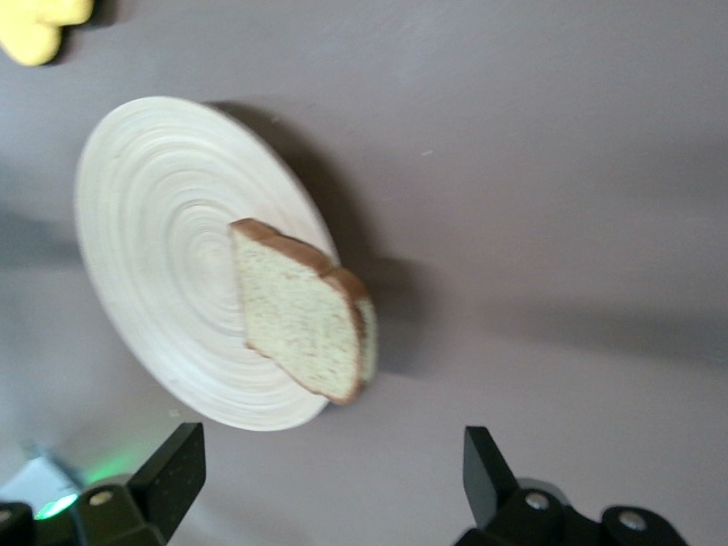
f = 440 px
1. Find the distance between the point at x=347, y=518 and the camera. Answer in cm.
45.6cm
2. Depth to the point at x=656, y=256, please. Answer in cm.
23.6cm
3. Camera distance of the point at x=304, y=157, in cm?
31.9cm
4. What's the depth of the point at x=352, y=495 in this frame, in cm?
43.8cm
